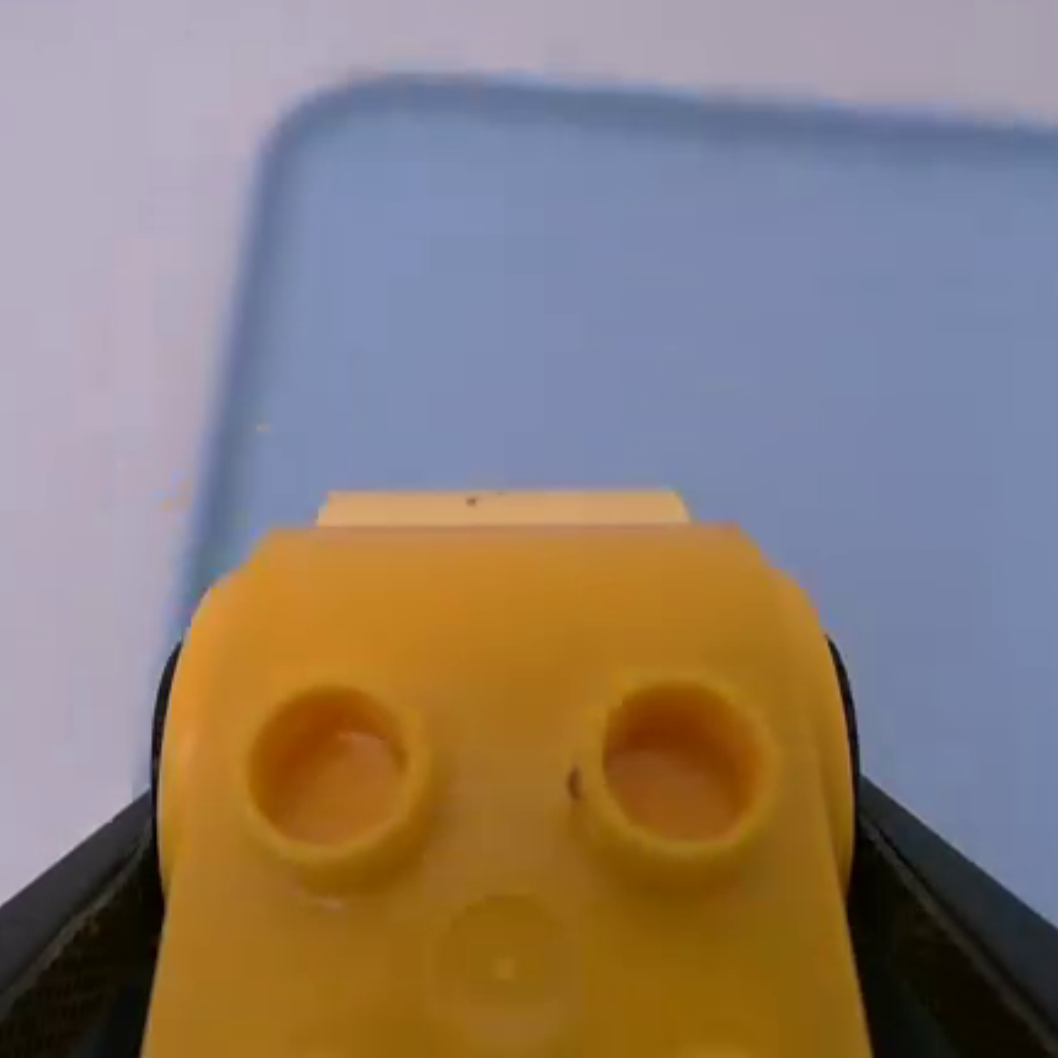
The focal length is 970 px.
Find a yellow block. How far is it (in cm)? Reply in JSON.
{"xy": [508, 787], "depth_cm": 6.5}
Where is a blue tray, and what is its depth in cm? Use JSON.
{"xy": [971, 361], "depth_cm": 22.9}
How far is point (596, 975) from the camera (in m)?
0.062
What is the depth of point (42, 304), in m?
0.219
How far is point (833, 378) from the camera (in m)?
0.224
